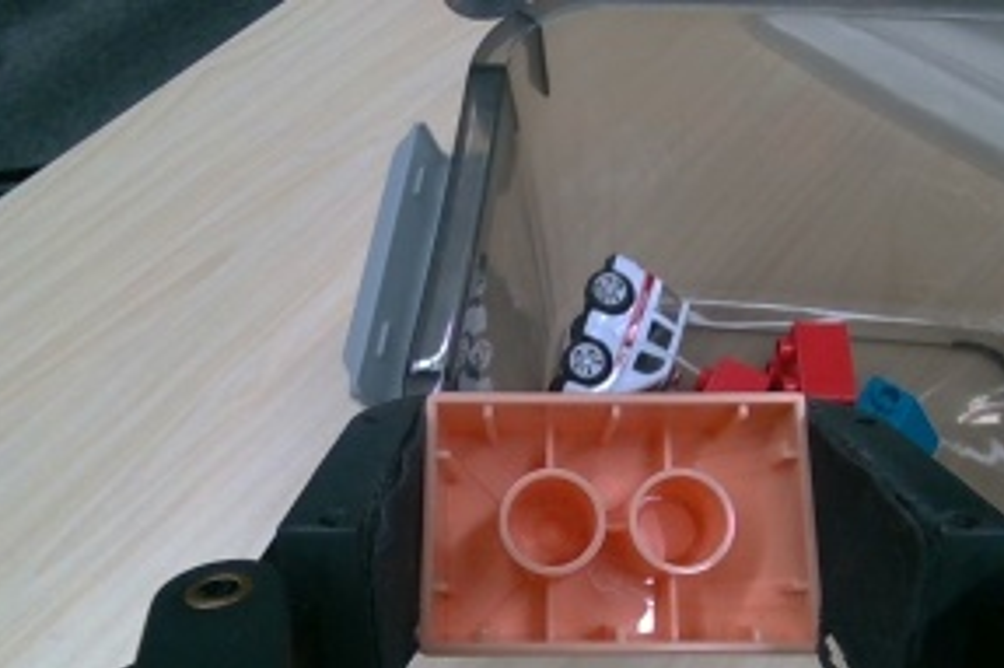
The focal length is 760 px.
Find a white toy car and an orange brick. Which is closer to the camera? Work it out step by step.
White toy car: at (620, 327), depth ≈ 26.5 cm
Orange brick: at (613, 522), depth ≈ 9.4 cm
Depths: 9.4 < 26.5
Closer: orange brick
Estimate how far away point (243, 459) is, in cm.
29.9
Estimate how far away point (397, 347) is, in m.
0.189
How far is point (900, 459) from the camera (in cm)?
8.3
